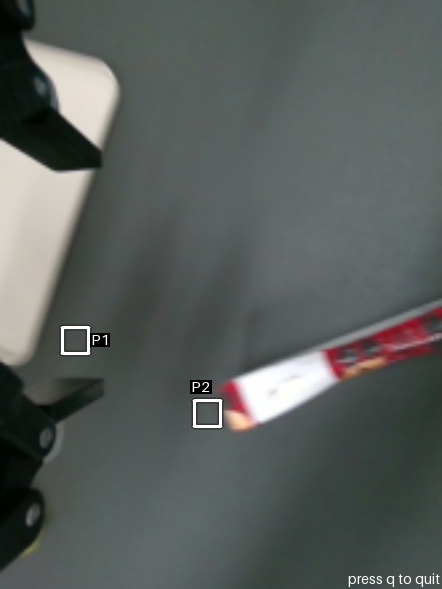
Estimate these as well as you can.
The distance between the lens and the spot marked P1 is 0.428 m.
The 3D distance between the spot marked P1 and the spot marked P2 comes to 0.179 m.
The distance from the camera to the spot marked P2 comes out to 0.399 m.
